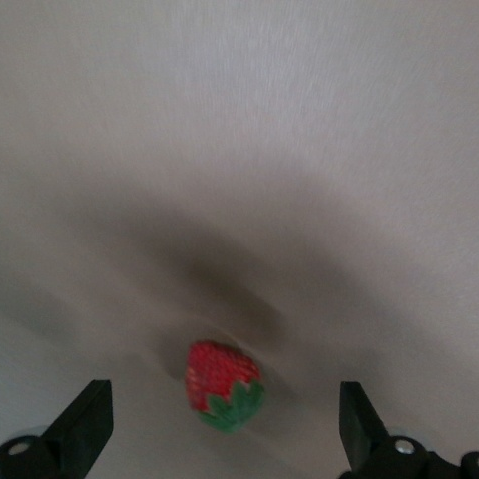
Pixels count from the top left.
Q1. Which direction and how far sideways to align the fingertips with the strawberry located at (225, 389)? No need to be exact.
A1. Probably 1 millimeter left.

